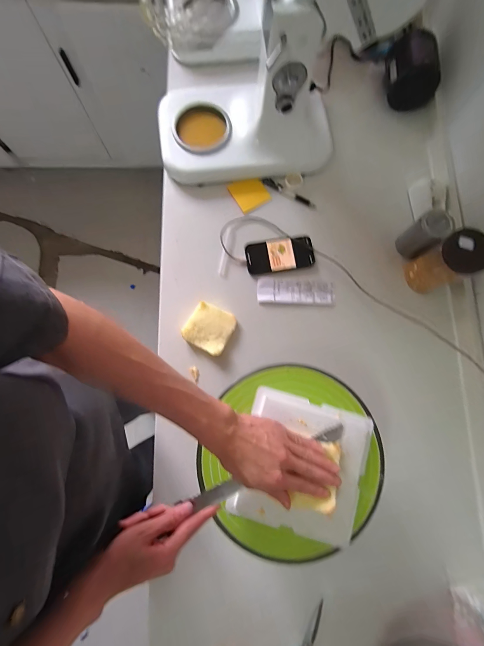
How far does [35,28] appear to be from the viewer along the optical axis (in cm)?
93.7

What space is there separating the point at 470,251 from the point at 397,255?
0.167 metres

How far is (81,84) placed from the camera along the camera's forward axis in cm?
111.5

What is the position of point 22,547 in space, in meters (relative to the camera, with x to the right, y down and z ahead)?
(-0.174, 0.178, 0.243)

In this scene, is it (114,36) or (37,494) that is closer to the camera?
(37,494)

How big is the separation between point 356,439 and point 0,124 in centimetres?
172.3

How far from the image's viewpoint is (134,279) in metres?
1.479

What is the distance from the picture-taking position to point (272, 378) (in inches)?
19.80

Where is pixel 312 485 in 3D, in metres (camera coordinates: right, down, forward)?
(0.096, 0.220, 0.415)

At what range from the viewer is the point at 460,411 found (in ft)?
2.092

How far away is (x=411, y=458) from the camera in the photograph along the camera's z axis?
2.176 feet

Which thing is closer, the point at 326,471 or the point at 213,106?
the point at 326,471

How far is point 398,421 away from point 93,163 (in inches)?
66.05

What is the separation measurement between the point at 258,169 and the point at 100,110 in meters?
0.941

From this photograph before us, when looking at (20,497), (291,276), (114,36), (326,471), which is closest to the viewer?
(20,497)

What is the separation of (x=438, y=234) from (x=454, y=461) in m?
0.454

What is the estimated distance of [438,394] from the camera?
0.666 metres

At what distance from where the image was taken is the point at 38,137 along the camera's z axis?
4.360 feet

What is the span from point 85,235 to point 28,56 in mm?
812

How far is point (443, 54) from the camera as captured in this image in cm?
72.5

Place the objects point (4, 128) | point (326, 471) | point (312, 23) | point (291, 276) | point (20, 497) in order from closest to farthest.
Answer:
point (20, 497), point (326, 471), point (312, 23), point (291, 276), point (4, 128)

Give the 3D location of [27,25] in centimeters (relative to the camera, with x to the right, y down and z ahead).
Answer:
(-65.0, -90.3, 92.7)

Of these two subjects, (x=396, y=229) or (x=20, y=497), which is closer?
(x=20, y=497)
